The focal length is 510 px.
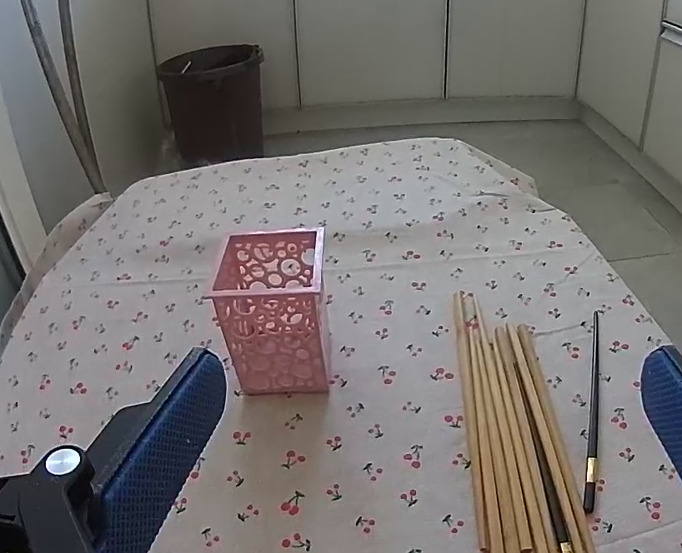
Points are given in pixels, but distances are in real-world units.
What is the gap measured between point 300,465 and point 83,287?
319 millimetres

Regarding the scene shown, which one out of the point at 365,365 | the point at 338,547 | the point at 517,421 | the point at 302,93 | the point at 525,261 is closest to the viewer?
the point at 338,547

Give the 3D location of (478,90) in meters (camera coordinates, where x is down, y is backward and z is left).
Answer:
(-0.520, -1.331, -0.378)

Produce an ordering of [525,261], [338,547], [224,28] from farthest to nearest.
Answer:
[224,28]
[525,261]
[338,547]

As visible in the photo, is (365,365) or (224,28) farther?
(224,28)

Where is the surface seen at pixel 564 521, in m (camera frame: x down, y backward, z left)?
(0.156, -0.270, -0.129)

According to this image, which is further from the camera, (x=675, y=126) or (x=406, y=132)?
(x=406, y=132)

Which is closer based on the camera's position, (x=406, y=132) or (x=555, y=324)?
(x=555, y=324)

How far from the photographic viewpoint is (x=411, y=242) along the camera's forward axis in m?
0.517

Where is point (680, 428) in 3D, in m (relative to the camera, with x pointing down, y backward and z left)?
(0.032, -0.082, -0.064)

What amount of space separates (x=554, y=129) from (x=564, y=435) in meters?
1.254

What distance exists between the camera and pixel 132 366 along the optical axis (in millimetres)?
414

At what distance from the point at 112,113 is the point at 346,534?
1021mm

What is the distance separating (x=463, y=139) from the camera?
133.6 centimetres

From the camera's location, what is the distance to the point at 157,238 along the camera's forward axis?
0.562 metres

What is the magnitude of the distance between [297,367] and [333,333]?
7.6cm

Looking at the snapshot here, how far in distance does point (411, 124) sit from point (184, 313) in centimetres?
109.6

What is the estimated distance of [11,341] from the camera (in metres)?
0.439

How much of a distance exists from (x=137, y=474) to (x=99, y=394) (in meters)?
0.356

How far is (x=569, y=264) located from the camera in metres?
0.471

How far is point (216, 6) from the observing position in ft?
3.828

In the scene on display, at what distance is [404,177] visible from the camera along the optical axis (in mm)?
620

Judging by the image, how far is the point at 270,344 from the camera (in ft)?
1.142
